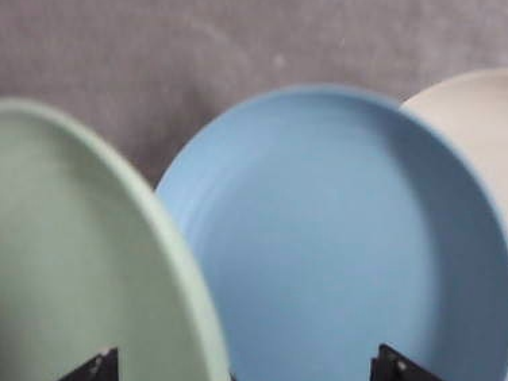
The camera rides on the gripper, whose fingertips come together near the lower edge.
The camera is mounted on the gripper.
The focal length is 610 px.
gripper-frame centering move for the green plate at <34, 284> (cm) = 8.3 to the left, then 2.8 down
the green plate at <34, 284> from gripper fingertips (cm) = 13.7
